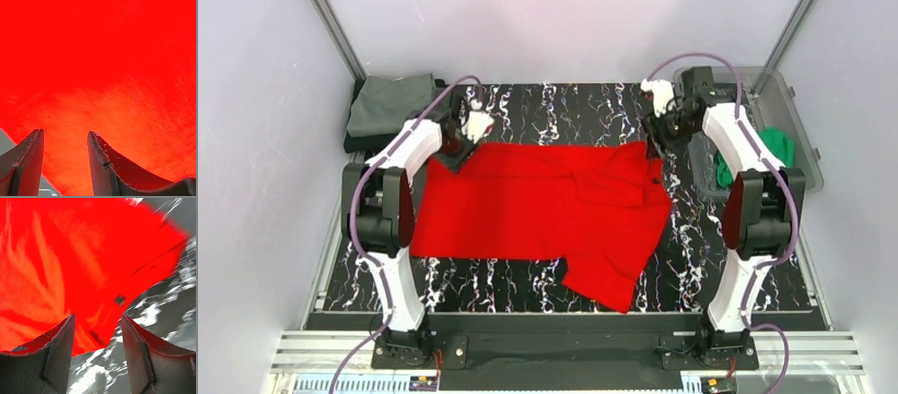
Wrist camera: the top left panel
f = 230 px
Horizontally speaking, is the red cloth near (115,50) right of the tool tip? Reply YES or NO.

YES

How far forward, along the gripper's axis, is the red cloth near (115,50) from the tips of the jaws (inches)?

2 in

